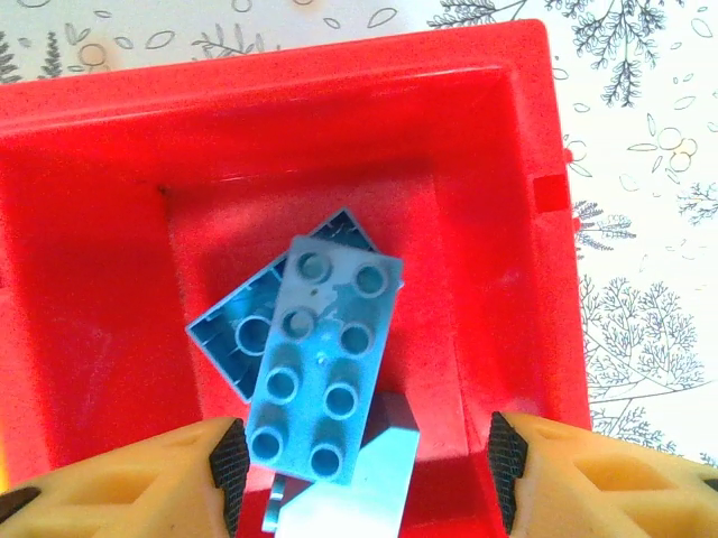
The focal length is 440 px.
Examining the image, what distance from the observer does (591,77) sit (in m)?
0.163

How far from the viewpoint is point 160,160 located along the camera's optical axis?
116mm

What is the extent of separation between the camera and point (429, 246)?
16.3 centimetres

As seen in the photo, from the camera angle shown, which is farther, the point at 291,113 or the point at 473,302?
the point at 473,302

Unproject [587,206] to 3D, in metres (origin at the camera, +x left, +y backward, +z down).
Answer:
(-0.086, -0.167, -0.024)

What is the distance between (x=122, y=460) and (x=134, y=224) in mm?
82

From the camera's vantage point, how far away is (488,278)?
0.119m

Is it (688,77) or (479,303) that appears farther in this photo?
(688,77)

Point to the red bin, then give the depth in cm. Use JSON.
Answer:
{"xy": [101, 279], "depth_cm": 11.1}

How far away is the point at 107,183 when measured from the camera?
0.119 m

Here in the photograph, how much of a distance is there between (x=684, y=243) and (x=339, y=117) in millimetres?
150

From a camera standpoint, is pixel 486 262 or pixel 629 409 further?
pixel 629 409

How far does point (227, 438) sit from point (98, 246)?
65mm

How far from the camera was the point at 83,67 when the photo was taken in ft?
0.511

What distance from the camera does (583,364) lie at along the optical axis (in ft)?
0.300

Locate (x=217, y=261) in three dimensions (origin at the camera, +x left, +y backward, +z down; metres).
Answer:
(0.053, -0.159, -0.003)

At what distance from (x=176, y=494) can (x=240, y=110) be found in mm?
70

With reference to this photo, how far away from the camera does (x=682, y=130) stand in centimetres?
16.6
